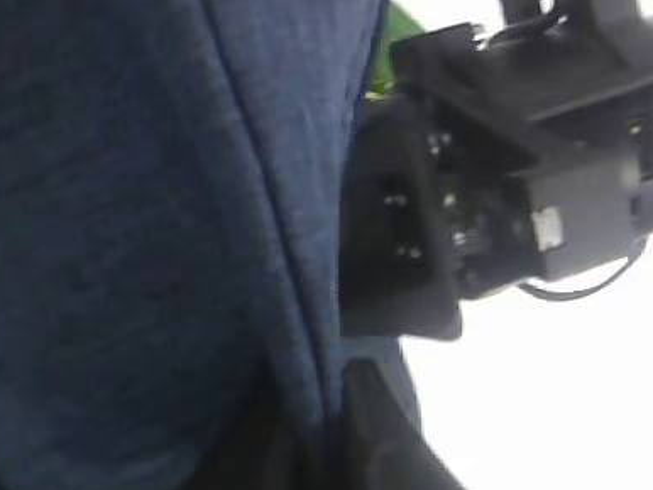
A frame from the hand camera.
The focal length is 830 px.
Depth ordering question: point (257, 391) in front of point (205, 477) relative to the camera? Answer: No
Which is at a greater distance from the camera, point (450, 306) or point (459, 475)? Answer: Point (459, 475)
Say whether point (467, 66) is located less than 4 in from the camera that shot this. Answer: No
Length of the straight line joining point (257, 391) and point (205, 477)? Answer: 0.8 in
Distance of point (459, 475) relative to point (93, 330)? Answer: 12.4 in
